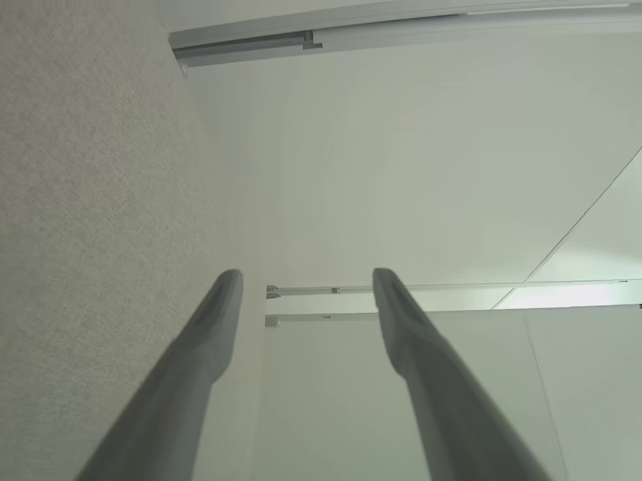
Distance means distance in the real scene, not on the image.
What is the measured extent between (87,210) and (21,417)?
106 mm

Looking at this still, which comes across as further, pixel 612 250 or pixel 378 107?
pixel 612 250

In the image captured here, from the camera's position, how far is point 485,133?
0.72 m

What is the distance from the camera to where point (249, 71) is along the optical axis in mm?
617

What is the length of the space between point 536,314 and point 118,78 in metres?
1.39

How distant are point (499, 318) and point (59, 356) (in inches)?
50.52

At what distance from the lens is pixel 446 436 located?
0.06 metres

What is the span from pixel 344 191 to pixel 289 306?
645 millimetres

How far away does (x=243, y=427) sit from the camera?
480 millimetres

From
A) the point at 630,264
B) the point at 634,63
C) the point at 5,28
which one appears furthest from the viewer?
the point at 630,264

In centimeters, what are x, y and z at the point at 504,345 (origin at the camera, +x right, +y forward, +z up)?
(61.9, 113.5, -35.5)

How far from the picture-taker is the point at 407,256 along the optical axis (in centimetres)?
114.1

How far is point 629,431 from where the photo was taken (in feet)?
3.14

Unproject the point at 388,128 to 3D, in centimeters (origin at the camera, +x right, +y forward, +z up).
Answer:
(14.5, 71.7, 24.1)

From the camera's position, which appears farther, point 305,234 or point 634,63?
point 305,234

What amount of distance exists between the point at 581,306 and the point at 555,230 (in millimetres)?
452

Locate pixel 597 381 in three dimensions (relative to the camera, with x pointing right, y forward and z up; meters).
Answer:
(0.884, 1.057, -0.453)

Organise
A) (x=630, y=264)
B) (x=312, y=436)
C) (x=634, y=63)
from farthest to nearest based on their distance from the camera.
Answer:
1. (x=630, y=264)
2. (x=312, y=436)
3. (x=634, y=63)

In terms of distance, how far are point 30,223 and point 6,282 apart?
28 millimetres

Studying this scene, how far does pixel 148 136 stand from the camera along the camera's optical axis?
248mm

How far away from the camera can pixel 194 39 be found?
56.3 centimetres

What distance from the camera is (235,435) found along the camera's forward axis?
1.443ft

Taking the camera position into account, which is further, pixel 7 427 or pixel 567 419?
pixel 567 419
